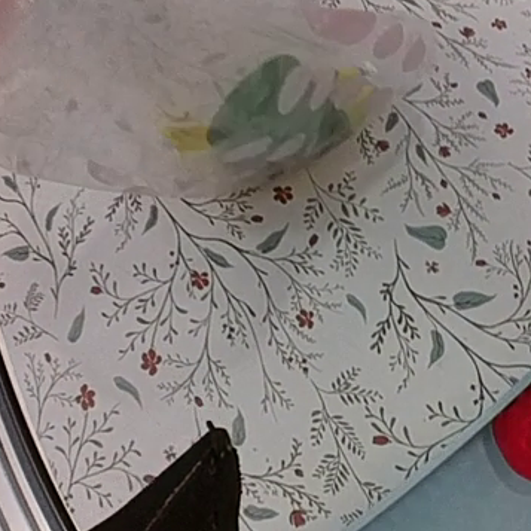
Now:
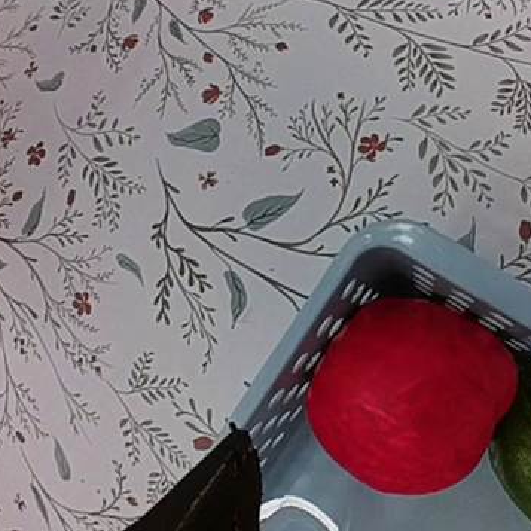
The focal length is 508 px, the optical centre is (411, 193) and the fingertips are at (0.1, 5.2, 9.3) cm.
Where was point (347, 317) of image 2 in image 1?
out of view
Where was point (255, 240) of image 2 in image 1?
[457, 316]
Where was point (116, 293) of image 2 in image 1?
[340, 321]
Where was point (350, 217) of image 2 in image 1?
[521, 320]
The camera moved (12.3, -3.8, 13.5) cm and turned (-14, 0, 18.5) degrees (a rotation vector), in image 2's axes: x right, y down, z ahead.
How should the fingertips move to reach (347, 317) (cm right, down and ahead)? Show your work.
In image 1: out of view, so can't triangulate
Estimated depth ≈ 17.7 cm
Right of the camera = (x - centre x) * depth / focal length = (347 - 411) * 17.7 / 508 = -2.2 cm
Down from the camera = (y - centre y) * depth / focal length = (317 - 193) * 17.7 / 508 = 4.3 cm
Offset = (right, down, depth) - fingertips = (-2.2, 4.3, 17.7) - (0.1, 5.2, 9.3) = (-2.3, -0.9, 8.4) cm
Is that point where the fingertips would close? no
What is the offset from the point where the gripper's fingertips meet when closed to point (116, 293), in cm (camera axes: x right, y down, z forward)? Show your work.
In image 1: (340, 321)
Lens distortion: too large to triangulate
Estimated depth ≈ 23.5 cm
Right of the camera ≈ -15.6 cm
Down from the camera ≈ 5.3 cm
Offset = (right, down, depth) - fingertips = (-15.6, 5.3, 23.5) - (0.1, 5.2, 9.3) = (-15.7, 0.1, 14.2) cm
Is that point where the fingertips would close? no
